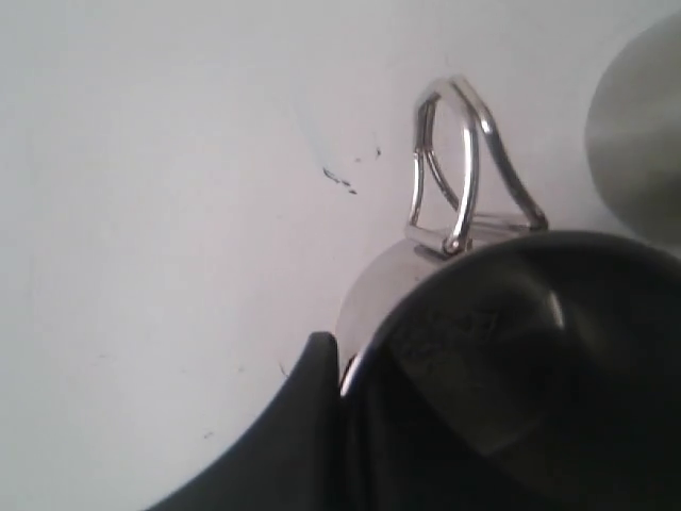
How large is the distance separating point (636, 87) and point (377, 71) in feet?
0.295

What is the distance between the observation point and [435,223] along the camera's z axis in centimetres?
18.3

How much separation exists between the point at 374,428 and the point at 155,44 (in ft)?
0.504

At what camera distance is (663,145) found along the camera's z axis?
18.4cm

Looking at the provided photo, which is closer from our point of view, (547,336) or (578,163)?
(547,336)

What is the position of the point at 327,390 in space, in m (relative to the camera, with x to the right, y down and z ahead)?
(-0.002, 0.027, 0.090)

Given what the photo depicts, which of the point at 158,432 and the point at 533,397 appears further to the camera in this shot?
the point at 158,432

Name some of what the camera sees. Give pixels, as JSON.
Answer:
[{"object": "wire handle", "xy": [459, 169]}]

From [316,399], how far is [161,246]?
115 mm

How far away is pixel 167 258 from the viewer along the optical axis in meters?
0.183

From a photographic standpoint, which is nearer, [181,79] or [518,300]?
[518,300]

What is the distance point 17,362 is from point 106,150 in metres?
0.080

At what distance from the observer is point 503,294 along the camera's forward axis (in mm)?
144

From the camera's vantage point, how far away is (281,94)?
0.595ft

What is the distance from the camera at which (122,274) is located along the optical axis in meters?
0.183

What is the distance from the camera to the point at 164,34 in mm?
180

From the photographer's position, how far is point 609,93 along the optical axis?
183mm

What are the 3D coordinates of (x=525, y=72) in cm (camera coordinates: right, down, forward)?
(6.4, -5.5, 18.2)
